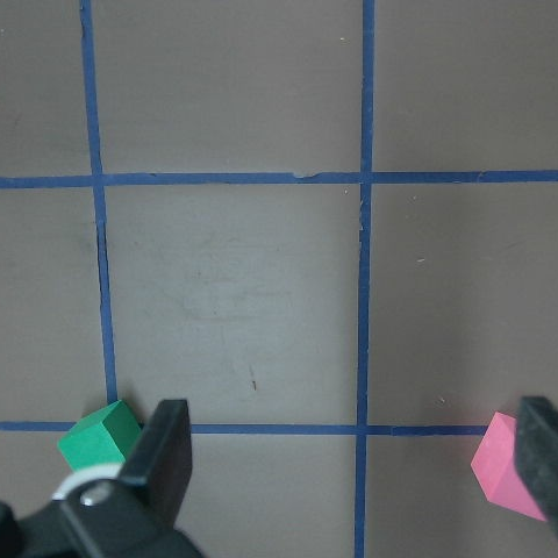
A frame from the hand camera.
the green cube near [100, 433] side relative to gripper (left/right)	left
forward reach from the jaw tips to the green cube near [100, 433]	28.4 cm
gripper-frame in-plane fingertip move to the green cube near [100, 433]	left: 20.4 cm, down: 16.0 cm
